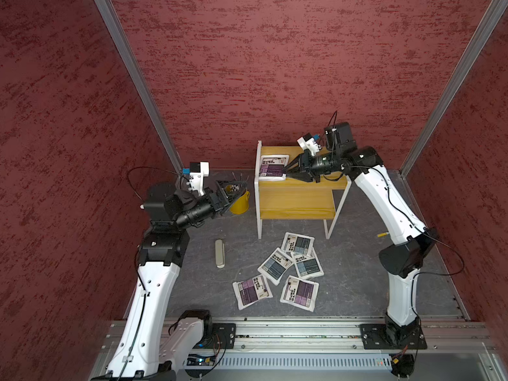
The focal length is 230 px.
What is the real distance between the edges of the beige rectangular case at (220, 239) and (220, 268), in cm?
11.2
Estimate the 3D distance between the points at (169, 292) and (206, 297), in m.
0.417
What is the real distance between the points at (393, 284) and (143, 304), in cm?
56.6
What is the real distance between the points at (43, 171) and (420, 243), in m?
0.904
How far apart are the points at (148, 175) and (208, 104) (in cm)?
38.8
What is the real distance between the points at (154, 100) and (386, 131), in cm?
102.2
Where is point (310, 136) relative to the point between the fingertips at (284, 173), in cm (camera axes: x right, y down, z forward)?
7.9, -11.4, -0.8
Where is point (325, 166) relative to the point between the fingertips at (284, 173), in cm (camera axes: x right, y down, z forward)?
11.2, -1.3, -8.4
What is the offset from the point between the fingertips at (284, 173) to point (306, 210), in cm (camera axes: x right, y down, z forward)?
8.4, 12.7, 14.6
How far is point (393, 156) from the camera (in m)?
1.203
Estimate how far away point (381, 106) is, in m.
0.986
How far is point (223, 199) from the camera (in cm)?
53.5
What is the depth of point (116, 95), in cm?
79.1
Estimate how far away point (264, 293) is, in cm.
83.1
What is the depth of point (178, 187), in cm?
120.3
